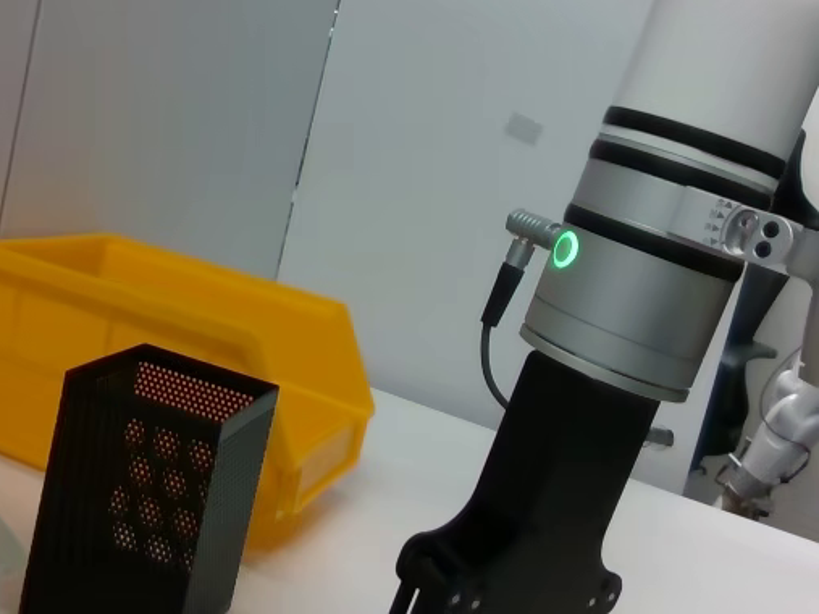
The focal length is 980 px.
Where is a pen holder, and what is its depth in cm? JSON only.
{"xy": [160, 432], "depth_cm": 39.3}
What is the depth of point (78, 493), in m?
0.407
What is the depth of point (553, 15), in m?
0.876
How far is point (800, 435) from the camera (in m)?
1.849
